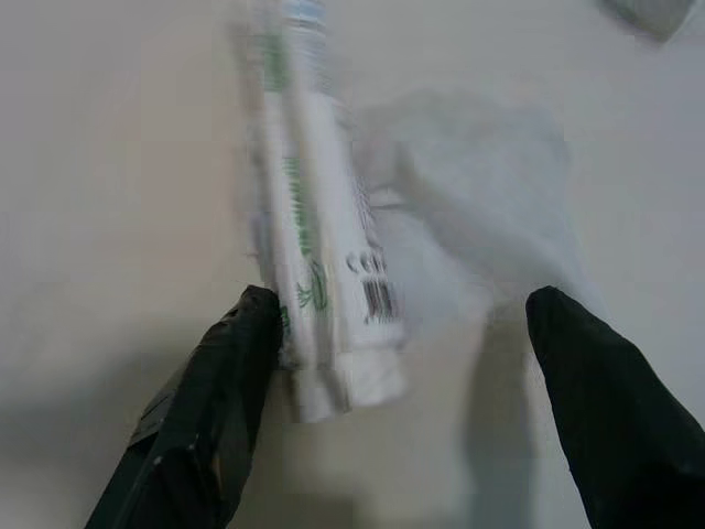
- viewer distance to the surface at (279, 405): 10.4 centimeters.
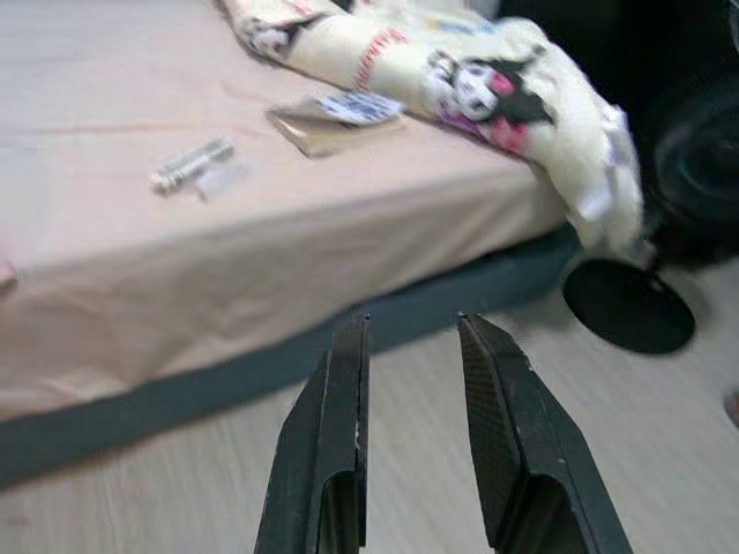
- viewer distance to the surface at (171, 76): 86.4 centimeters.
